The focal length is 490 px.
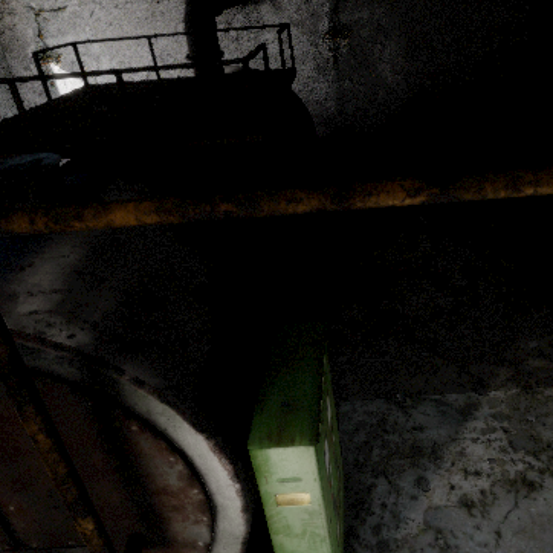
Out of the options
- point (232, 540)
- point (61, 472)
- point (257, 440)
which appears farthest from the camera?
point (232, 540)

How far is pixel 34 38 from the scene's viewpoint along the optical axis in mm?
13737

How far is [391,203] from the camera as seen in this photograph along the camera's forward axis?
2.09 m

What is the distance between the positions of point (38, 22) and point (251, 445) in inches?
552

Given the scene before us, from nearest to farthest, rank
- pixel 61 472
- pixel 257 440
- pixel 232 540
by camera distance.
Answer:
pixel 61 472 < pixel 257 440 < pixel 232 540

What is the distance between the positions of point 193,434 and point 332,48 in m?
11.7

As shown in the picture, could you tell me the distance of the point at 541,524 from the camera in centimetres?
521

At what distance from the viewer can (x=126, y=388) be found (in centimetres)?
354

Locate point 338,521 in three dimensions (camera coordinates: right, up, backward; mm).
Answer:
(649, -2249, -4942)

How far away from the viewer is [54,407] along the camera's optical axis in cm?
364

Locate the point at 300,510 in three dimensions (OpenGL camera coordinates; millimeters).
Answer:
(242, -1764, -4103)

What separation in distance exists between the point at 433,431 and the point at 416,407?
0.44 metres

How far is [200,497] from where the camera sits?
158 inches

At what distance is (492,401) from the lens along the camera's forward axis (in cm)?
658

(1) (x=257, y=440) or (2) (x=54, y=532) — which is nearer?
(1) (x=257, y=440)

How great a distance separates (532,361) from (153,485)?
553cm

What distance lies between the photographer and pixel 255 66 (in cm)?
1319

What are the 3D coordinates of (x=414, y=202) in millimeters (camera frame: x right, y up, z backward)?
(623, 333, -2068)

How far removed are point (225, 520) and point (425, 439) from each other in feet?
10.3

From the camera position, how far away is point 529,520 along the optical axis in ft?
17.3

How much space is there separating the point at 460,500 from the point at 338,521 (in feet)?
5.36

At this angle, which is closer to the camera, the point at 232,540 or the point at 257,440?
the point at 257,440
